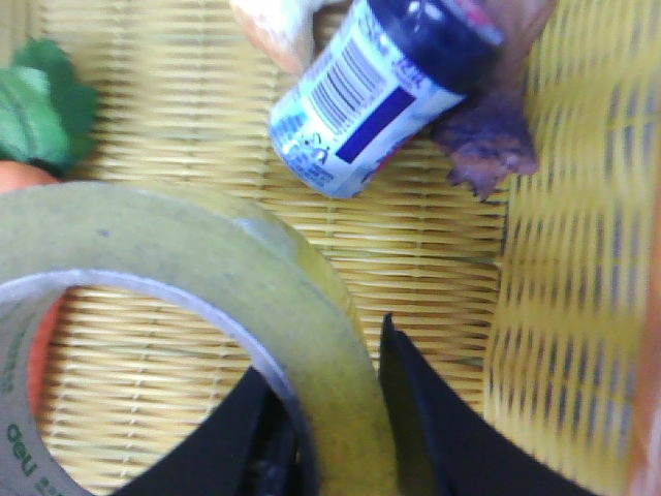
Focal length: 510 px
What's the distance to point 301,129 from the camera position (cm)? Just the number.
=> 18.7
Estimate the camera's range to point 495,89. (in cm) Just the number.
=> 19.4
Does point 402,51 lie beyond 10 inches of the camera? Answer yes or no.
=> No.
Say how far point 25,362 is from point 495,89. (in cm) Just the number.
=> 17.7
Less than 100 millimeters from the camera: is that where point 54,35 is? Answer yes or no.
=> No.
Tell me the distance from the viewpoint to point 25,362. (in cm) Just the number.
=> 13.2
